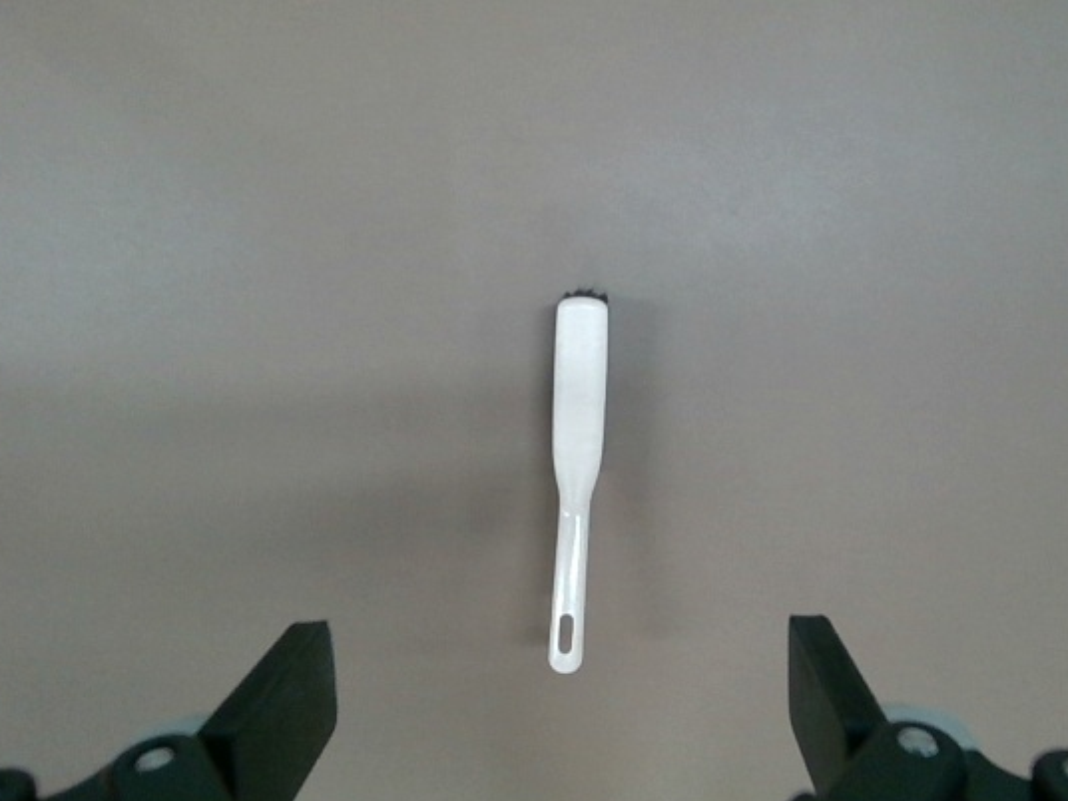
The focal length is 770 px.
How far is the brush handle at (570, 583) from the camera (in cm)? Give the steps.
True span ≈ 11.5 cm
Edge pixels: (564, 672), (575, 515)
Span in the image = √((575 - 564)² + (672 - 515)²) = 157 px
Distance = focal length · true span / span in the image = 770 · 11.5 / 157 = 56.4 cm
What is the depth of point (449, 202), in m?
0.61
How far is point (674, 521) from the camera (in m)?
0.63
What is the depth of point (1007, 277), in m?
0.61
